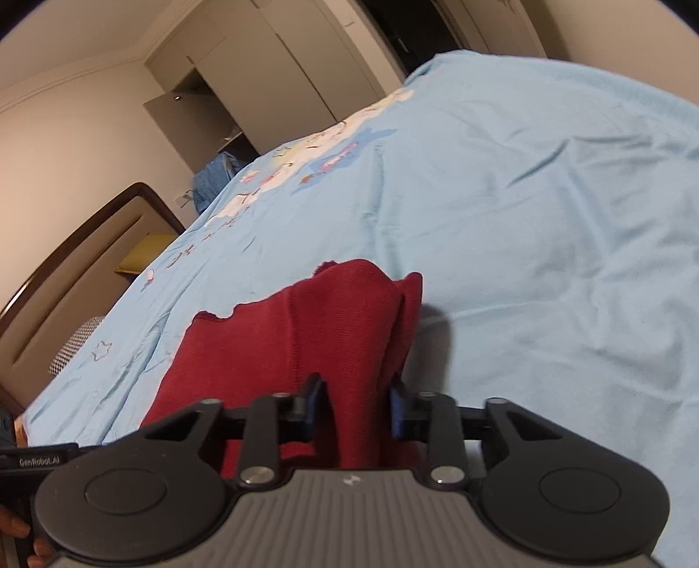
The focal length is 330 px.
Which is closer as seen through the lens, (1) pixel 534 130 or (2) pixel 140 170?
(1) pixel 534 130

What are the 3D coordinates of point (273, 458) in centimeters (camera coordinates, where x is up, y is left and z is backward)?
(-3.3, 1.7, -6.3)

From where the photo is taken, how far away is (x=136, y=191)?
1.85 meters

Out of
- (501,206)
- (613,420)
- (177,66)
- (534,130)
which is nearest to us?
(613,420)

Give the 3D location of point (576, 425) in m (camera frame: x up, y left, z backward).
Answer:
(-0.051, -0.094, -0.105)

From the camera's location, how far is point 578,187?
7.62 inches

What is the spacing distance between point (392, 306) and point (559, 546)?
115 mm

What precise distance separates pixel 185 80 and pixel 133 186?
1432 millimetres

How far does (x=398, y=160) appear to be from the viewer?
443 mm

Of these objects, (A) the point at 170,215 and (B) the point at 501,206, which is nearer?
(B) the point at 501,206

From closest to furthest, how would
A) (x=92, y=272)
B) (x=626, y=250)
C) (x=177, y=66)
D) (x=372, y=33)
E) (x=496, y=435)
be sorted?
1. (x=496, y=435)
2. (x=626, y=250)
3. (x=92, y=272)
4. (x=372, y=33)
5. (x=177, y=66)

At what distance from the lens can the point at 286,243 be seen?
462 millimetres

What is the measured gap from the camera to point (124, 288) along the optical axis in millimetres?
1603

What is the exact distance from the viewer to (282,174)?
105.4cm

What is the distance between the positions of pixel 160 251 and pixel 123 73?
2179 mm

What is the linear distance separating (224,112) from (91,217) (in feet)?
7.08

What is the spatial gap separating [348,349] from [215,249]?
0.72 meters

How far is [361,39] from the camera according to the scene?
6.363 ft

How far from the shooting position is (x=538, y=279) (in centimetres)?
17.0

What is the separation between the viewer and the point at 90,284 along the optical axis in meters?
1.43

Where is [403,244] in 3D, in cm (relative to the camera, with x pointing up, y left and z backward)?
(5.3, -4.4, -27.9)

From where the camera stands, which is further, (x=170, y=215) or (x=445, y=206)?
(x=170, y=215)

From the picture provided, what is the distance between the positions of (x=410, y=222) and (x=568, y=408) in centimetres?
22.9
